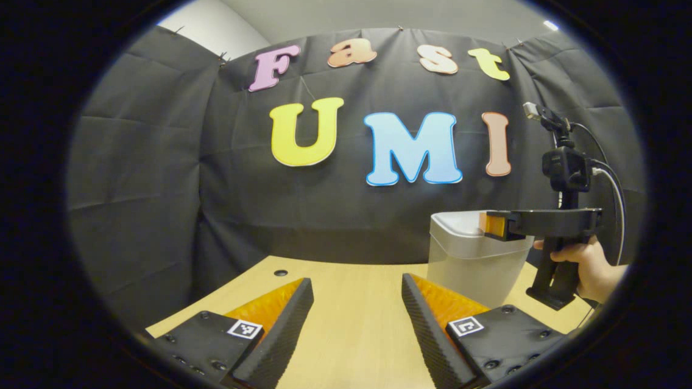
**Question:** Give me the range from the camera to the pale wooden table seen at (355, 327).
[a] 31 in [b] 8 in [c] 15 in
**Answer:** c

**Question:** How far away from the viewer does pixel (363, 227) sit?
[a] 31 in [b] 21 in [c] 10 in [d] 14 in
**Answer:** a

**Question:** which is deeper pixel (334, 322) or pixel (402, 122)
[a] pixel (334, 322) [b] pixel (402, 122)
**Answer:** b

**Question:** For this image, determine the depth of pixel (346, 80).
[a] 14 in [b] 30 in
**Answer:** b

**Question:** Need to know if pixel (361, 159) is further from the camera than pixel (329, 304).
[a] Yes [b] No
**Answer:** a

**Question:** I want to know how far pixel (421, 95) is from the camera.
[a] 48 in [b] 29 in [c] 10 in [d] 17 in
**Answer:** b

